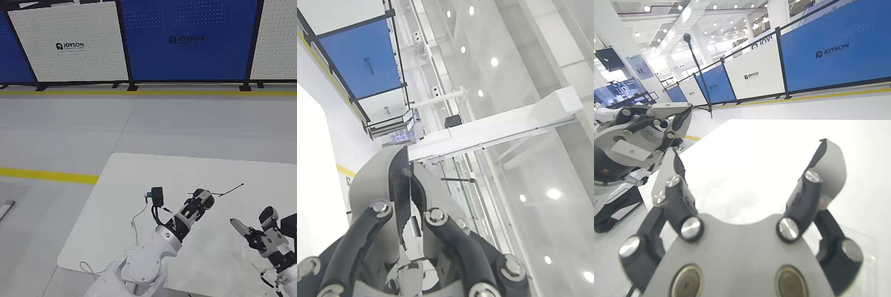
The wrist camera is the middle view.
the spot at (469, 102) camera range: 505.8 centimetres
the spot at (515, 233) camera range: 474.5 centimetres
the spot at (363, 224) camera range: 7.9 centimetres
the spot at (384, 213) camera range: 8.5 centimetres
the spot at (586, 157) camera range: 313.3 centimetres
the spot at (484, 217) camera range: 527.2 centimetres
